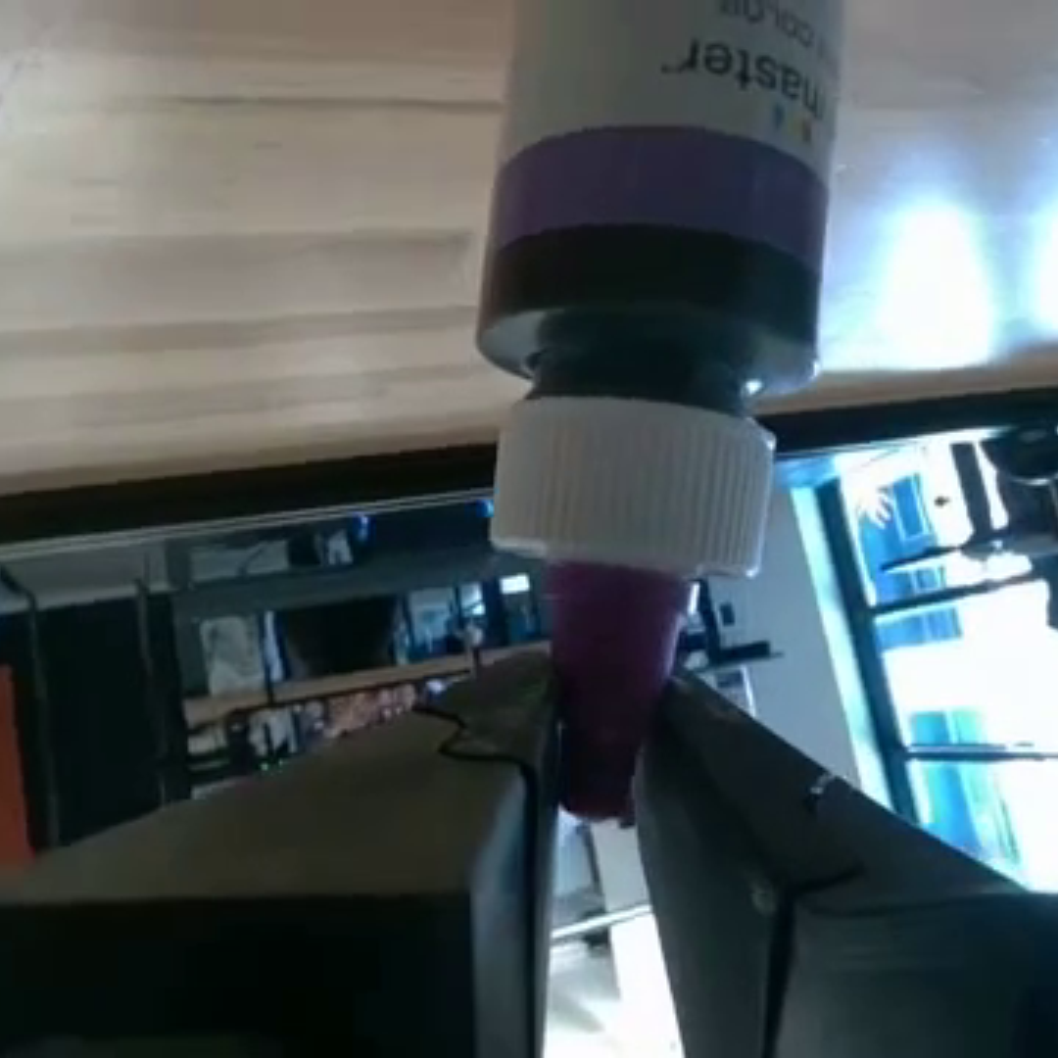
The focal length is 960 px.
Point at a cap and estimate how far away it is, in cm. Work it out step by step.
Pixel: (633, 480)
Edge pixels: (499, 468), (767, 500)
Span in the image = √((767 − 499)² + (500 − 468)²) = 270 px
Physical span ≈ 2.6 cm
Depth = focal length × physical span / span in the image = 960 × 2.6 / 270 = 9.2 cm
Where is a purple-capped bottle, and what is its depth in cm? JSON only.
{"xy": [659, 189], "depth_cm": 8.4}
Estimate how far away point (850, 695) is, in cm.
402.0
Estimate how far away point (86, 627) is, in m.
4.027
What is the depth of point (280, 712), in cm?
276.3
